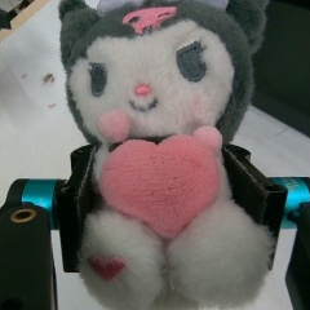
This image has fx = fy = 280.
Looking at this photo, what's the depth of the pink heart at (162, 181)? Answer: Around 7.2 centimetres.
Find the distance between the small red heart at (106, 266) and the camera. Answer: 7.2 centimetres, roughly.
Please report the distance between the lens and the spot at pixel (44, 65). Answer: 41.8 centimetres or so.
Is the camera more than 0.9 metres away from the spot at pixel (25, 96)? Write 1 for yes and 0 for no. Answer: 0
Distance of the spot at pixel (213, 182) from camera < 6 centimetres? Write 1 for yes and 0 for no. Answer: 0
